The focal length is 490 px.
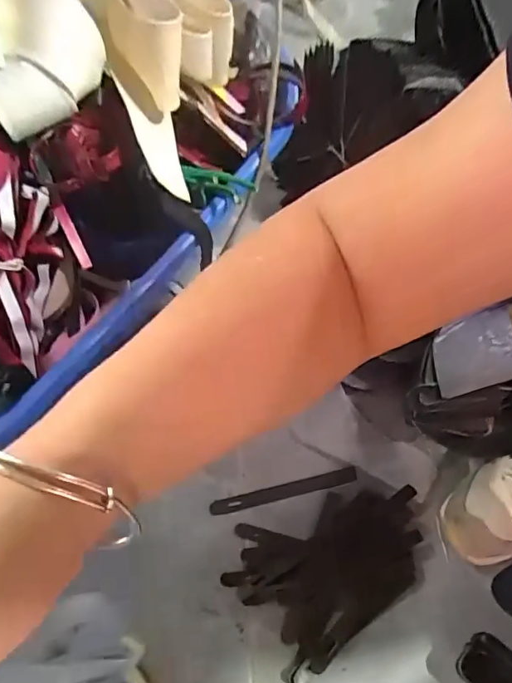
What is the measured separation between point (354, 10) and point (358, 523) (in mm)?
721

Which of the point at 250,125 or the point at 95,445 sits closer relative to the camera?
the point at 95,445

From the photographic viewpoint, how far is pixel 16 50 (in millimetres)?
428

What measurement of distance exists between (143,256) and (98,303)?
6.5 centimetres

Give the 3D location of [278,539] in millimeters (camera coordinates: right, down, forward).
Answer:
(25, 215, 486)

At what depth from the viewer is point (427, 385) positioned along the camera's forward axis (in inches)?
19.48

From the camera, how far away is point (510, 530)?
44.7 centimetres

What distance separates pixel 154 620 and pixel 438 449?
1.173 feet

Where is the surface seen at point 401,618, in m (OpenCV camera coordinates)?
(0.150, 0.282, 0.434)

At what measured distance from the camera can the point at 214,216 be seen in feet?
1.670

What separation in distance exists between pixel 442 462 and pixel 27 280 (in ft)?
1.471

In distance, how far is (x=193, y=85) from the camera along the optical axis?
20.52 inches

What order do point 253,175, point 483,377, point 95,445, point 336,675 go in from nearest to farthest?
point 95,445
point 336,675
point 483,377
point 253,175

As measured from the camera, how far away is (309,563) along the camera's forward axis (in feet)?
1.527

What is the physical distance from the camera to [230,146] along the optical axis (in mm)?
562

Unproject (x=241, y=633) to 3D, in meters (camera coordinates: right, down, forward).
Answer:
(-0.014, 0.294, 0.431)

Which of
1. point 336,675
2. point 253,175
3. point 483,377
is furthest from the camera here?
point 253,175

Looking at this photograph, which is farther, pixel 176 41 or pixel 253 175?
pixel 253 175

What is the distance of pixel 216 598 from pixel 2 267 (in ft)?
1.142

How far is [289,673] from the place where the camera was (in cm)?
40.4

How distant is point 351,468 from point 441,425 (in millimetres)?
110

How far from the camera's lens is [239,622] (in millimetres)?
437

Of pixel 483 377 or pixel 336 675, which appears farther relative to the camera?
pixel 483 377
